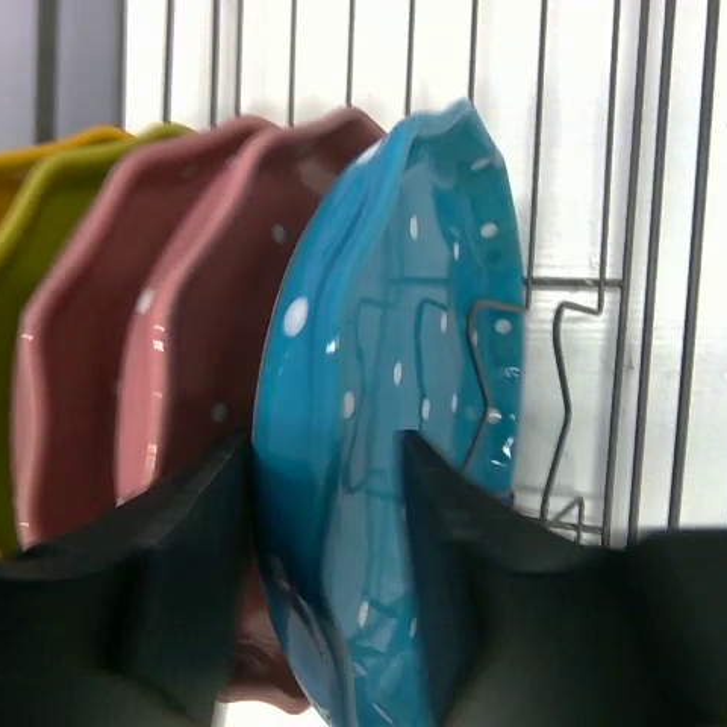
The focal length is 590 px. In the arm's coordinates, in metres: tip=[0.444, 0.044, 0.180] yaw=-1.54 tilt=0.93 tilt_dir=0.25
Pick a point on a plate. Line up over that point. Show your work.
Plate: at (330, 453)
Going straight down, the gripper lands at: (327, 440)
Gap right in the picture ≈ 0.011 m
Gap up in the picture ≈ 0.001 m
Picture right, in the arm's axes = (cos(yaw), sin(yaw)) = (cos(-1.54), sin(-1.54)) = (0.031, -1.000)
Picture up, in the arm's axes = (-sin(yaw), cos(yaw)) = (1.000, 0.031)
Move = gap right · picture right + gap up · picture up = 0.011 · (0.031, -1.000) + 0.001 · (1.000, 0.031) = (0.001, -0.011) m
Target = tip + move = (0.444, 0.044) + (0.001, -0.011) = (0.445, 0.033) m
Length of the move = √(0.001² + (-0.011)²) = 0.011 m
Already lined up (within 0.02 m)? 0.011 < 0.02, so yes
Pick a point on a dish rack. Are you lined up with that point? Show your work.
Dish rack: at (600, 280)
Going straight down, the gripper lands at: (327, 440)
Gap right in the picture ≈ 0.081 m
Gap up in the picture ≈ 0.063 m
Picture right, in the arm's axes = (cos(yaw), sin(yaw)) = (cos(-1.54), sin(-1.54)) = (0.031, -1.000)
Picture up, in the arm's axes = (-sin(yaw), cos(yaw)) = (1.000, 0.031)
Move = gap right · picture right + gap up · picture up = 0.081 · (0.031, -1.000) + 0.063 · (1.000, 0.031) = (0.066, -0.079) m
Target = tip + move = (0.444, 0.044) + (0.066, -0.079) = (0.510, -0.035) m
Length of the move = √(0.066² + (-0.079)²) = 0.103 m
Lined up (within 0.02 m)? 0.103 ≥ 0.02, so no
